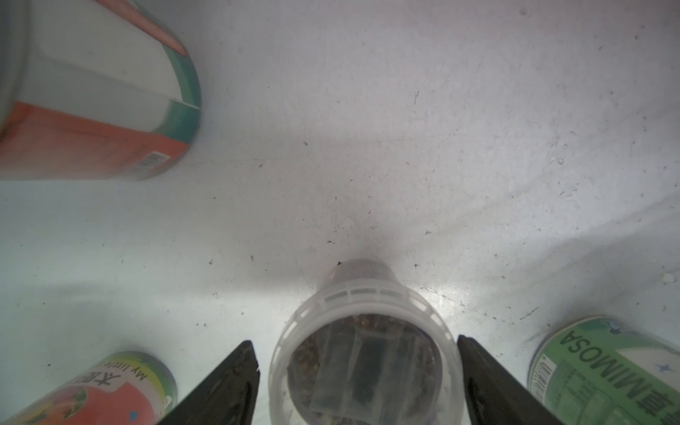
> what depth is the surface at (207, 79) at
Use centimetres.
12.0 centimetres
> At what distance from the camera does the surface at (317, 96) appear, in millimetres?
123 millimetres
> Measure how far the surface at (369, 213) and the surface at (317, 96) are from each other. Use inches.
2.5 inches
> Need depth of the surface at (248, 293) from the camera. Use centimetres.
13.7 centimetres
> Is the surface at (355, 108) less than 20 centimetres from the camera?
yes
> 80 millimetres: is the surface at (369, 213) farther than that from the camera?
yes
